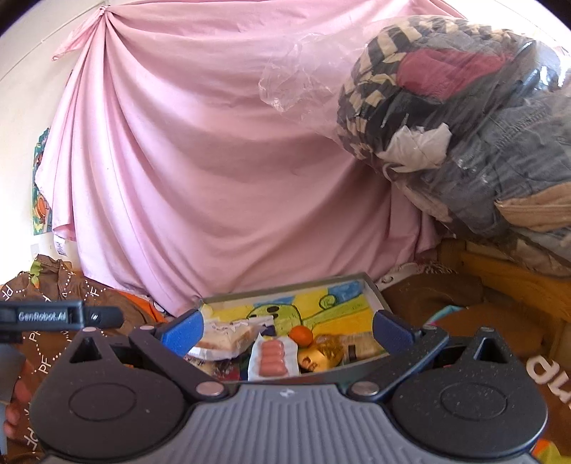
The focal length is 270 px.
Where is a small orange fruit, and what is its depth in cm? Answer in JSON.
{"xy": [301, 336], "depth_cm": 37.0}
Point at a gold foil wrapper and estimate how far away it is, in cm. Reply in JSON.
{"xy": [323, 353], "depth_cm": 33.7}
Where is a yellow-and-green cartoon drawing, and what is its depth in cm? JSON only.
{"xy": [351, 310], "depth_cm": 45.0}
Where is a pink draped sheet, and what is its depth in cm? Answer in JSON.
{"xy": [221, 171], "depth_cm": 54.0}
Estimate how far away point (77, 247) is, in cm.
50.4
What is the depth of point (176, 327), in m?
0.100
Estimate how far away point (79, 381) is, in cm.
4.6
